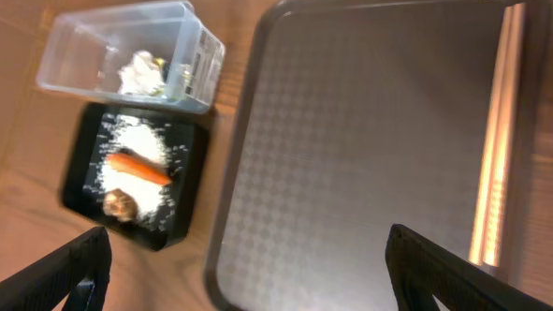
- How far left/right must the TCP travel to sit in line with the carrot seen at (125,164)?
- left 7.7 in
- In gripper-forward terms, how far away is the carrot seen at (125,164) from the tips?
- about 13.4 in
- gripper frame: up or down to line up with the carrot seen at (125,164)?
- down
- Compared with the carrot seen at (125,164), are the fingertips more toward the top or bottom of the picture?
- bottom
